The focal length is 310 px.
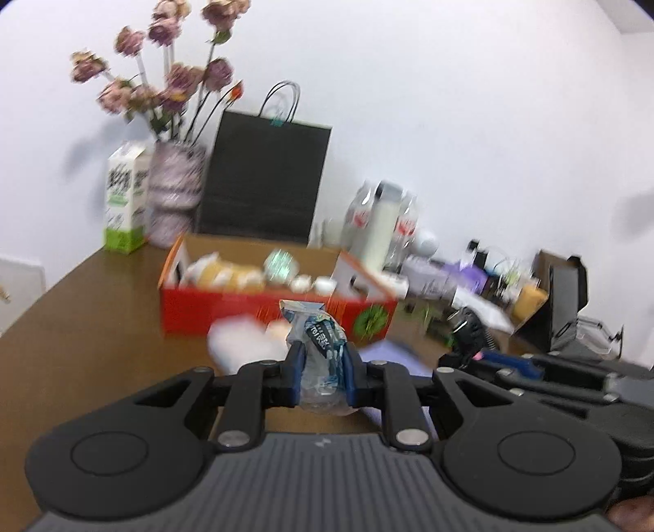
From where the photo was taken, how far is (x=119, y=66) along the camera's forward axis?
524 mm

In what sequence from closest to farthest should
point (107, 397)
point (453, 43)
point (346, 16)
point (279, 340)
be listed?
point (107, 397) < point (279, 340) < point (346, 16) < point (453, 43)

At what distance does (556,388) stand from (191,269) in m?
0.50

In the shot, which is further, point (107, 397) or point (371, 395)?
point (107, 397)

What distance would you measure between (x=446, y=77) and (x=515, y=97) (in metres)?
0.30

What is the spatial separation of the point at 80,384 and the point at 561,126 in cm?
151.9

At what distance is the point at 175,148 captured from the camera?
55.6cm

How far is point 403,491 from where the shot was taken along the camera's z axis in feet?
0.14

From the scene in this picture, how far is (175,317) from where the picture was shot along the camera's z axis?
1.106ft

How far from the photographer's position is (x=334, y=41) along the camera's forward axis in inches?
24.76

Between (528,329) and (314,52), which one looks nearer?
(528,329)

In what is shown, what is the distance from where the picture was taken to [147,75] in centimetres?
56.2

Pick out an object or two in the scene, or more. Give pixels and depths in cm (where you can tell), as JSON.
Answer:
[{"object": "white plastic container", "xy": [237, 344], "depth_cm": 30.8}, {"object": "red open cardboard box", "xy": [262, 311], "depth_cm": 37.4}, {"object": "black paper bag", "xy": [266, 180], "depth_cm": 64.0}, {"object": "crumpled clear-and-blue plastic wrapper", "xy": [317, 332]}, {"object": "flower vase", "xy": [176, 197], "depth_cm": 59.7}, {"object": "milk carton", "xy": [125, 205], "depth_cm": 51.7}]

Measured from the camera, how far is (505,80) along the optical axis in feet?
2.42

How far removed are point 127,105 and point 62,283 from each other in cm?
35.9

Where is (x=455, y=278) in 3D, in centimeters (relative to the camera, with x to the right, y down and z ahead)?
(32.6, 1.0, 71.2)

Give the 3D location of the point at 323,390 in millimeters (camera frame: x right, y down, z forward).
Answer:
(-1, 51, 129)

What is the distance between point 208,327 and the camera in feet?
1.18
